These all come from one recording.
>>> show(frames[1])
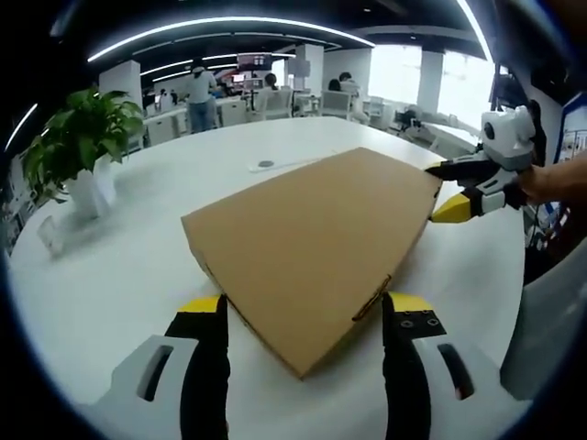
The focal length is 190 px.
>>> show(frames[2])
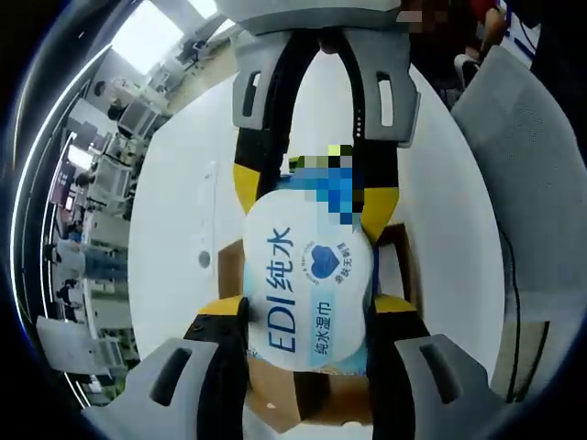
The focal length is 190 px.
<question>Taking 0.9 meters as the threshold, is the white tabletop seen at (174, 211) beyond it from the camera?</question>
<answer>no</answer>
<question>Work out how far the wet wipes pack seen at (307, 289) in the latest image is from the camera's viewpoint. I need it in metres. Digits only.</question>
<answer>0.09</answer>
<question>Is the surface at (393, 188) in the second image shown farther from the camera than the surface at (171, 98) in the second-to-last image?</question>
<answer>no</answer>
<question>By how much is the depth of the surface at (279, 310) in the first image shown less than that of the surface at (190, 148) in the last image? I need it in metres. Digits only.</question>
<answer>0.46</answer>
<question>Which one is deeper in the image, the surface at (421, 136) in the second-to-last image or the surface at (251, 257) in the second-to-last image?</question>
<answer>surface at (421, 136) in the second-to-last image</answer>
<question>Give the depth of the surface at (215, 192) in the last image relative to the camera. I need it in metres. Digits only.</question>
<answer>0.44</answer>
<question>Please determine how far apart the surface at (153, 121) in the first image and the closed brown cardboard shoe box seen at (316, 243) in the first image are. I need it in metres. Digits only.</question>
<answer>3.14</answer>
